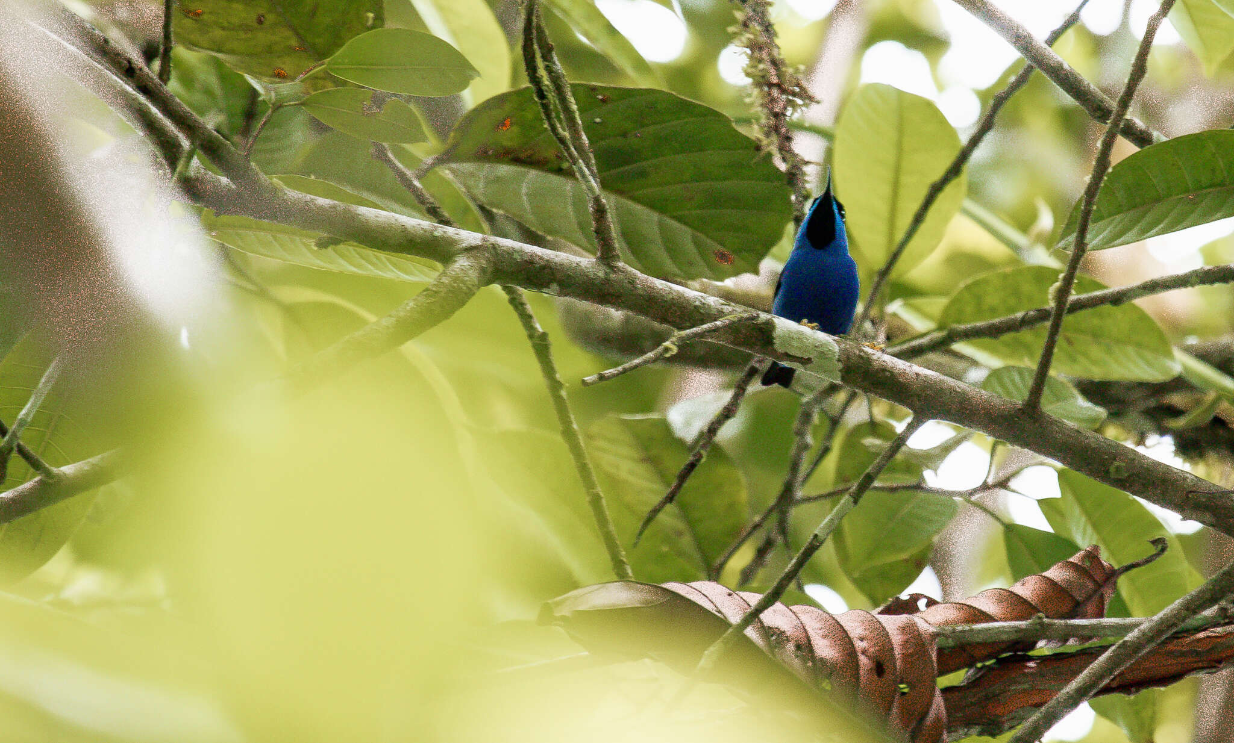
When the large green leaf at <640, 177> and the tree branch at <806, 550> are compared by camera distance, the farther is the large green leaf.
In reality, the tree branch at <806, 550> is 0.5 cm wide.
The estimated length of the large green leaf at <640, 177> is 21.7 cm.
